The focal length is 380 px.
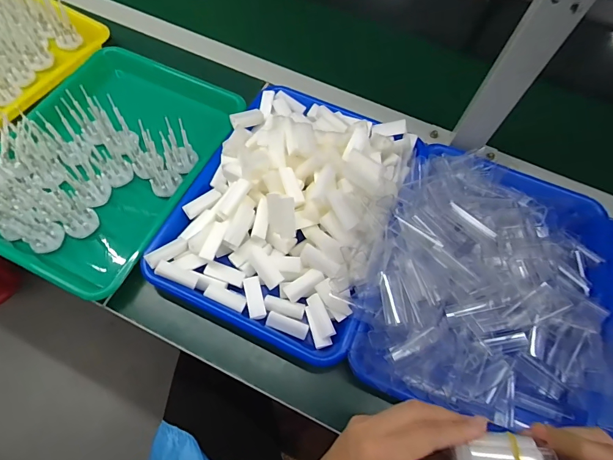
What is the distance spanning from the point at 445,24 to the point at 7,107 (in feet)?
4.071

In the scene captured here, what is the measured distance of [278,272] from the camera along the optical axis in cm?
42.2

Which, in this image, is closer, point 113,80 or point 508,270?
point 508,270

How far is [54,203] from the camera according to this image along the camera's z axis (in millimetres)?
441

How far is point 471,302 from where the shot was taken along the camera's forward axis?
1.286 feet

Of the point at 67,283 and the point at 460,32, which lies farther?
the point at 460,32

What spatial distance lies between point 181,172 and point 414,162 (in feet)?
0.980

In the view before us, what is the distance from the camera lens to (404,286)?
0.397 metres

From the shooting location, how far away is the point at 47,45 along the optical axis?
0.569 metres

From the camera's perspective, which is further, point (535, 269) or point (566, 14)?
point (535, 269)

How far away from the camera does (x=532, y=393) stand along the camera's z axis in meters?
0.399

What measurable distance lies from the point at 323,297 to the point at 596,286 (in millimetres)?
311

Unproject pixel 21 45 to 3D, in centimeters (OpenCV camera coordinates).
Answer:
(-41.0, -26.5, 53.8)

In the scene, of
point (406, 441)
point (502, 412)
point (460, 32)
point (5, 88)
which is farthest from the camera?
point (460, 32)

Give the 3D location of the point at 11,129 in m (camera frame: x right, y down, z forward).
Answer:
(-0.352, -0.119, 0.443)

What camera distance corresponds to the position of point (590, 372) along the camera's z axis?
38.9cm

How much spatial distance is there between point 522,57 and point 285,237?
31.3 centimetres

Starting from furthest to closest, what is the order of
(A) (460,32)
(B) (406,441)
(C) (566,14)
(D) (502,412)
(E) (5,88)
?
(A) (460,32), (E) (5,88), (D) (502,412), (C) (566,14), (B) (406,441)

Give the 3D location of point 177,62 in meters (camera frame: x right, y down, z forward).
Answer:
(-0.206, -0.268, 0.605)

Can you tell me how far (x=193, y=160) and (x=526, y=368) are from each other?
453 millimetres

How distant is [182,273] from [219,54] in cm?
38.2

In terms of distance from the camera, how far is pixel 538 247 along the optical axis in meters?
0.411

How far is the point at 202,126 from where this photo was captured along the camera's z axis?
548mm
